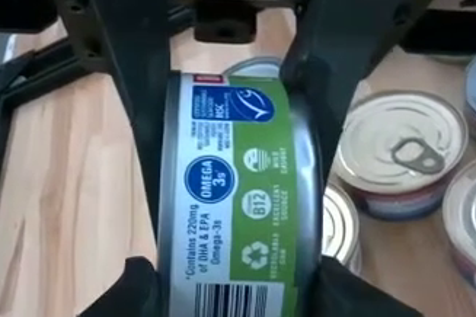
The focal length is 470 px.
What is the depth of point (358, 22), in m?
0.120
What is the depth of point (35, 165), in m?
0.533
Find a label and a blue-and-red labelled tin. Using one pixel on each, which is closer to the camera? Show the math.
Label: pixel (233, 293), depth ≈ 9.9 cm
Blue-and-red labelled tin: pixel (405, 134), depth ≈ 30.8 cm
Compare the depths: 9.9 < 30.8
Answer: label
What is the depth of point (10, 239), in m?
0.484
